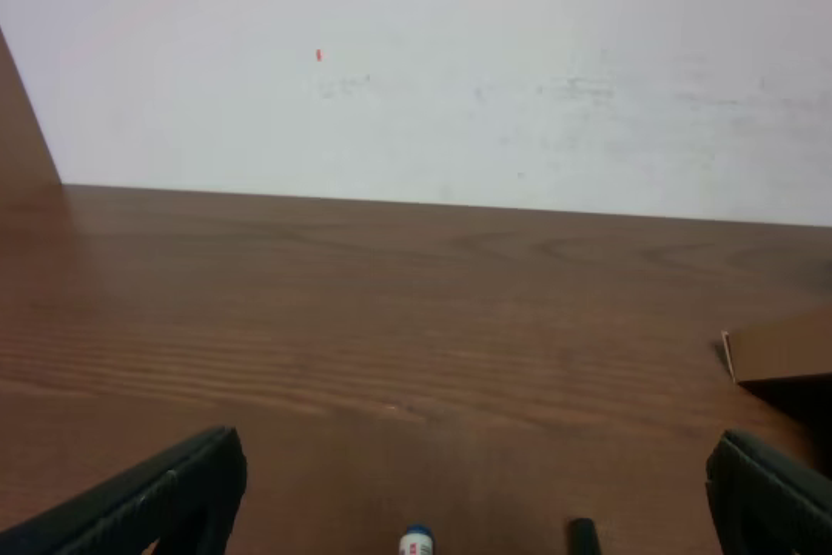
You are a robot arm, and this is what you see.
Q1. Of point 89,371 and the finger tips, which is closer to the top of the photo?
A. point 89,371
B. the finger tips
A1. A

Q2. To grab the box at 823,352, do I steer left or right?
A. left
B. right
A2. B

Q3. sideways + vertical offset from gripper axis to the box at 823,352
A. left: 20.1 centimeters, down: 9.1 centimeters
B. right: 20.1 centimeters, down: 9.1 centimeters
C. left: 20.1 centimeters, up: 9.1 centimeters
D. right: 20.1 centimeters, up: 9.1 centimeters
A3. B

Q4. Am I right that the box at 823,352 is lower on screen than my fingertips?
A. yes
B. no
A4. B

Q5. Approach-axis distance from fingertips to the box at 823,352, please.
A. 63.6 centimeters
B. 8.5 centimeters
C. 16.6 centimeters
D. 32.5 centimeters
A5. C

